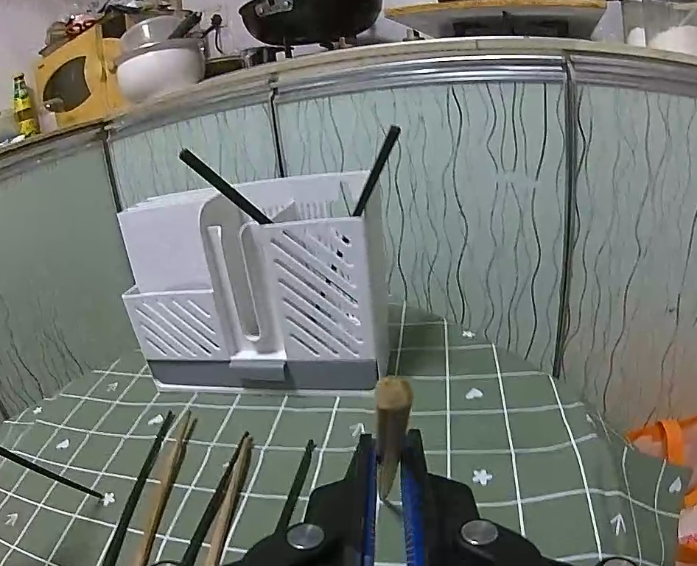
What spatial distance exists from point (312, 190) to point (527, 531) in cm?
32.8

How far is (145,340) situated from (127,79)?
656 millimetres

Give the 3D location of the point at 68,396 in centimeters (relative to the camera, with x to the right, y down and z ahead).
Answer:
(-32.9, 12.0, 44.4)

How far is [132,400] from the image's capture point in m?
0.433

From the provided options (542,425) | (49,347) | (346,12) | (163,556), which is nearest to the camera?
(163,556)

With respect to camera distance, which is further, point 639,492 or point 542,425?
point 542,425

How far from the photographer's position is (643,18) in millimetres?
499

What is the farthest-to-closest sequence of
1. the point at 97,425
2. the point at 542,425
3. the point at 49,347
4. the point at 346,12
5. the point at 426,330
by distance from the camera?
the point at 346,12, the point at 49,347, the point at 426,330, the point at 97,425, the point at 542,425

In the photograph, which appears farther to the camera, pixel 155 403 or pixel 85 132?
pixel 85 132

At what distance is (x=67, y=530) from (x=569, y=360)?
698 millimetres

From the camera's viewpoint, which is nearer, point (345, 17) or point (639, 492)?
point (639, 492)

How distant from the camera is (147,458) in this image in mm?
341

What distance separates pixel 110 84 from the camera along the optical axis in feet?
3.395

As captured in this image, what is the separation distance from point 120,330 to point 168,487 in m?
0.773

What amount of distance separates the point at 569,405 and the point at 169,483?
0.338 metres

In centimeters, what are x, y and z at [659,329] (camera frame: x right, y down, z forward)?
(46.7, 5.7, 56.4)

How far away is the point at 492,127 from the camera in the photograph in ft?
1.906

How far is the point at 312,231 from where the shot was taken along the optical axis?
1.112 ft

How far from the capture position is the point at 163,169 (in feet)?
2.764

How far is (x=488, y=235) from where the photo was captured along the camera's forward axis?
0.645 m

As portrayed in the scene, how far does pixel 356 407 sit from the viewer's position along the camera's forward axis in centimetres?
38.1

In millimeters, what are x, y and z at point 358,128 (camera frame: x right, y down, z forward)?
(12, -236, 663)

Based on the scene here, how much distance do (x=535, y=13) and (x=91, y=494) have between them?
948 millimetres
